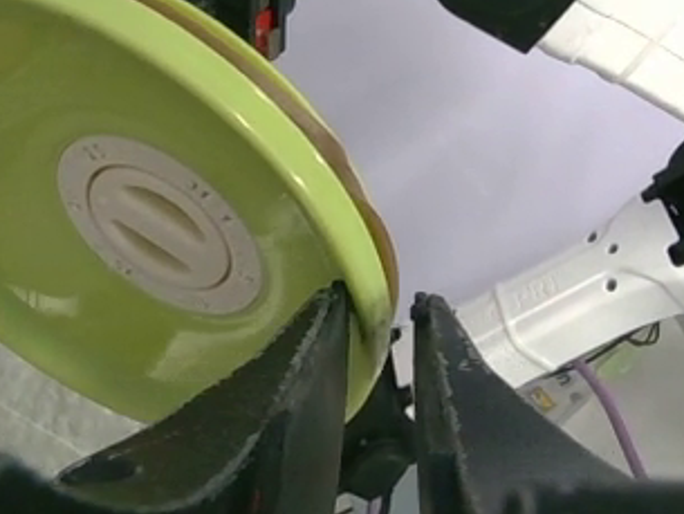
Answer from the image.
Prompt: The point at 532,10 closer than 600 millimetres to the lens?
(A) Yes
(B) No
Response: (A)

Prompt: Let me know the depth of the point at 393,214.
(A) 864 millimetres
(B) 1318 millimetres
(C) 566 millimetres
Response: (A)

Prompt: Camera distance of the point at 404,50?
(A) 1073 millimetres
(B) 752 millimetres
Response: (B)

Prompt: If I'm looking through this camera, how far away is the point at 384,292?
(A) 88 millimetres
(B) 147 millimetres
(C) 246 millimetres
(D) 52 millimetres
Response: (B)

